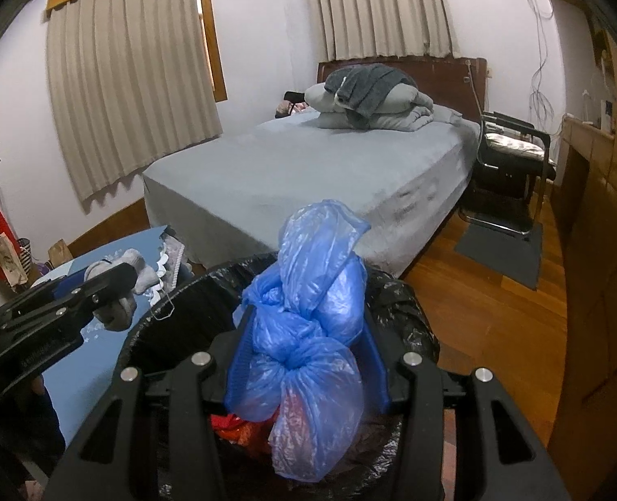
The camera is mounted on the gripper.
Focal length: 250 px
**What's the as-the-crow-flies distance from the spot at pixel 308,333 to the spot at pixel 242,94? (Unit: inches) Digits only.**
114.1

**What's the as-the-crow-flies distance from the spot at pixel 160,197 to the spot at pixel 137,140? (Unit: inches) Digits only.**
40.1

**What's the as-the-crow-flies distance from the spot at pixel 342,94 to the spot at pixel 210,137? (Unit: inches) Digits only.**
63.6

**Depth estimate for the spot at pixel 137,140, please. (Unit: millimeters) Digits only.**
1659

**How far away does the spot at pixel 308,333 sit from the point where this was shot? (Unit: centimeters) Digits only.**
10.0

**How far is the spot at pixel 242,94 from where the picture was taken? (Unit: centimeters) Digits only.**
229.5

